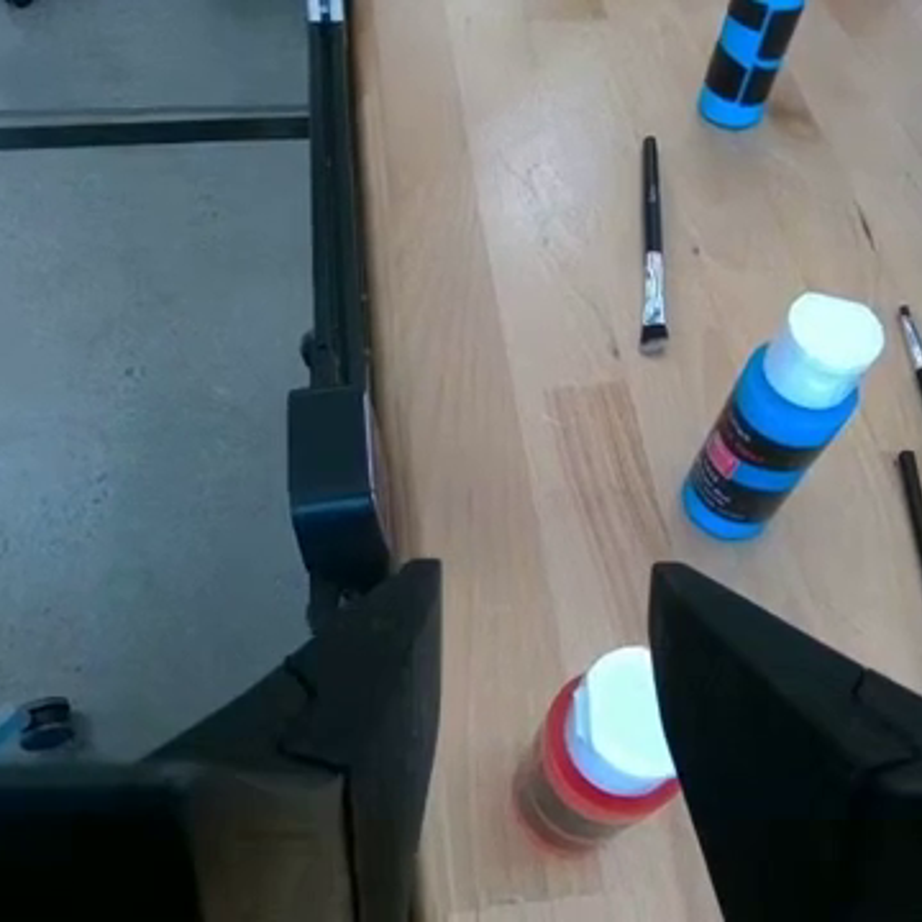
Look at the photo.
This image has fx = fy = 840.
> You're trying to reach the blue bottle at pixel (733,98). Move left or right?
Right.
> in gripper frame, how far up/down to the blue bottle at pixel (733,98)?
0.077m up.
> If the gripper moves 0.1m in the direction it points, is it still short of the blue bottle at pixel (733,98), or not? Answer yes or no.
Yes.
